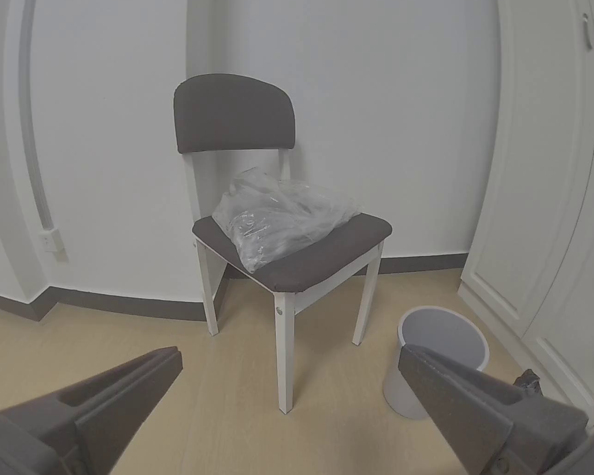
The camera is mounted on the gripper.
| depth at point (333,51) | 735 millimeters |
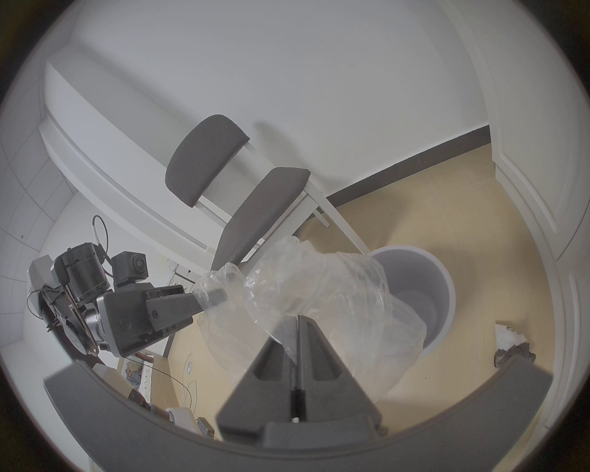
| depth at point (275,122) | 604 millimeters |
